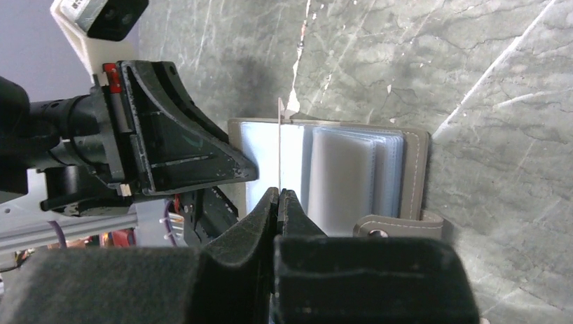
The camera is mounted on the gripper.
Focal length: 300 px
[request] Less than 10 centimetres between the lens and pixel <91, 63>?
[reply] No.
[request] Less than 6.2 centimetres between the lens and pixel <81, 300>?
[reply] Yes.
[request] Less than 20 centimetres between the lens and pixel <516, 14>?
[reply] Yes.
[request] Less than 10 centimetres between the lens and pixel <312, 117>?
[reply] No.
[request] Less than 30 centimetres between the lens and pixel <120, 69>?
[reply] Yes.
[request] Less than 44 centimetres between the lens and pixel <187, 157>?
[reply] Yes.
